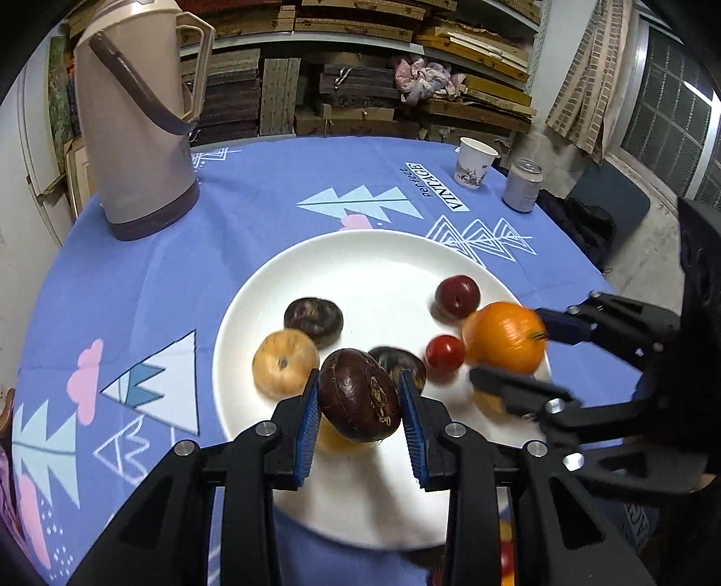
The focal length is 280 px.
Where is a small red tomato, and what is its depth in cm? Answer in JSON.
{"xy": [445, 353], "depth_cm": 19.1}
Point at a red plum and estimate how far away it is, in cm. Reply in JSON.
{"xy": [458, 296], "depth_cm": 21.7}
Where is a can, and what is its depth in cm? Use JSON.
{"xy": [522, 185], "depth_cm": 39.0}
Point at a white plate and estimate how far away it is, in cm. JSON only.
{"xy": [374, 257], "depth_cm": 26.1}
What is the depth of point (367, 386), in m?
0.100
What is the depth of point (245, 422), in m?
0.148
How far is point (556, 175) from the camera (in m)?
1.187
